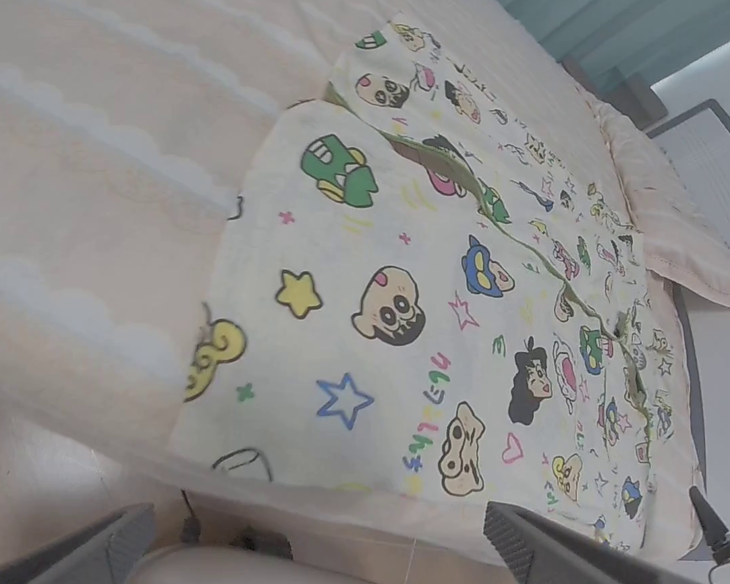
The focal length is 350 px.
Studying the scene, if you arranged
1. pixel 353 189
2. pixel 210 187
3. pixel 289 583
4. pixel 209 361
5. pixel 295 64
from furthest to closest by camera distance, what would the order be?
pixel 289 583, pixel 295 64, pixel 353 189, pixel 210 187, pixel 209 361

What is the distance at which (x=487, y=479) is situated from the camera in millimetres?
181

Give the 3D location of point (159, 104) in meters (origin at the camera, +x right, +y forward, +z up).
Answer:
(-0.099, 0.149, 0.098)

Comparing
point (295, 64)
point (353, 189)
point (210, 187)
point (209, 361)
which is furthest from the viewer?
point (295, 64)

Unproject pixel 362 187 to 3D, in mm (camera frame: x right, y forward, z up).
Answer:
(-1, 198, 60)

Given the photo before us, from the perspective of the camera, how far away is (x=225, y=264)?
0.136 meters

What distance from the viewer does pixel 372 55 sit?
0.246 m

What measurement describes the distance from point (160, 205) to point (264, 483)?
0.406ft

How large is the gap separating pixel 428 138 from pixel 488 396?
17.9 centimetres

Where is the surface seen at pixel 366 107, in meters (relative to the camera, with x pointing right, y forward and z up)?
(0.003, 0.233, 0.128)

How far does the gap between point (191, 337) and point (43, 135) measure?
0.116m

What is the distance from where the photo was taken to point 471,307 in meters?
0.212

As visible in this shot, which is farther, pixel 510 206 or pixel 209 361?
pixel 510 206

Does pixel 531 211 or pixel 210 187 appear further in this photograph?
pixel 531 211

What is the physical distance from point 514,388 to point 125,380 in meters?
0.218

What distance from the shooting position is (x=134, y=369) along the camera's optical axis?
10.9 cm

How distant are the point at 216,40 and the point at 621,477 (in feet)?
1.688

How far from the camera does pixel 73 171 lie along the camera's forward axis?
114 mm

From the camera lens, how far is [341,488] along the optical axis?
0.136 meters

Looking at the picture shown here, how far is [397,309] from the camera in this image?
179 millimetres

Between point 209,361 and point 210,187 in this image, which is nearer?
point 209,361

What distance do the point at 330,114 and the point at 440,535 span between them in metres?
0.274

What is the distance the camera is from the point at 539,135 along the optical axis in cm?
47.2
